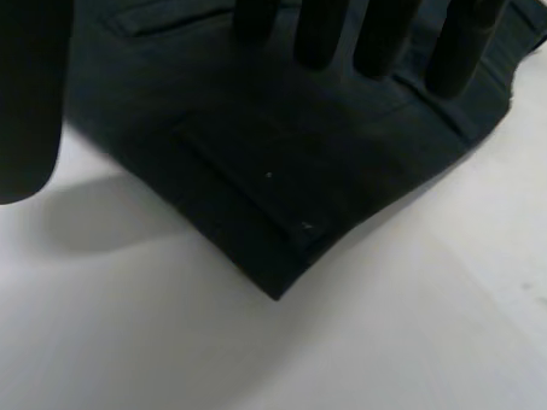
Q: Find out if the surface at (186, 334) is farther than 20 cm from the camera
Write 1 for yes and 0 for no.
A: 0
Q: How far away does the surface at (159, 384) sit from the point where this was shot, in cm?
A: 13.2 cm
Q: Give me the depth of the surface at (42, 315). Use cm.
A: 13.2 cm
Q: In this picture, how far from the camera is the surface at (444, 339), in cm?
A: 16.9 cm
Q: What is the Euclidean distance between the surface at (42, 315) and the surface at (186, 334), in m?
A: 0.040 m
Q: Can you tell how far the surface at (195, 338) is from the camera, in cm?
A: 14.2 cm
